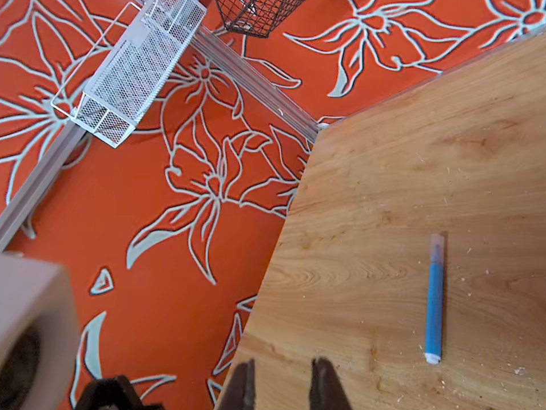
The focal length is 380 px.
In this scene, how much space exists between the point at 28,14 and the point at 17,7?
1.8cm

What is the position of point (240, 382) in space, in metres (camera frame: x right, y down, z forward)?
(-0.007, 0.036, 0.090)

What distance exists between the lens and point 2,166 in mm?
612

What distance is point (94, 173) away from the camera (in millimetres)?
678

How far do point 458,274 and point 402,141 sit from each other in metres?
0.25

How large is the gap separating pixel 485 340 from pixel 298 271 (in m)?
0.35

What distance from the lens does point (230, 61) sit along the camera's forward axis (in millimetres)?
825

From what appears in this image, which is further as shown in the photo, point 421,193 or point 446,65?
point 446,65

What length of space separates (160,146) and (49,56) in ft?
0.77

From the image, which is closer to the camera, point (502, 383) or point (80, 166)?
point (502, 383)

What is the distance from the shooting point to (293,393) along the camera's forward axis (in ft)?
1.83

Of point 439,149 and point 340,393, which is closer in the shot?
point 340,393

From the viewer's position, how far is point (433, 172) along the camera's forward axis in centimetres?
52.7

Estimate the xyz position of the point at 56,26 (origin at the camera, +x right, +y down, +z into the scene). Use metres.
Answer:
(-0.385, -0.301, 0.669)

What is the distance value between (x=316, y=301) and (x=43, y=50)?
0.61 metres

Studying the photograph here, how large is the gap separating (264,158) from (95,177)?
1.150 feet

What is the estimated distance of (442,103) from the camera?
576 mm

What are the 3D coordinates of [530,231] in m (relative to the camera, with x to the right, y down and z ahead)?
(0.258, 0.023, 0.380)

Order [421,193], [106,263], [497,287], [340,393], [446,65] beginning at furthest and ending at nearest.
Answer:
[106,263]
[446,65]
[421,193]
[497,287]
[340,393]

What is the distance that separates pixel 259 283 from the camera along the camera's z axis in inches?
32.59

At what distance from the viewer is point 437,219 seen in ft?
1.59

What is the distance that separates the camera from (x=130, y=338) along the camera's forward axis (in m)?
0.69

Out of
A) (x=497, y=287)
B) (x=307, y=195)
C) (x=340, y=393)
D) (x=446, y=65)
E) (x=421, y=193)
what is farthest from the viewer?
(x=307, y=195)
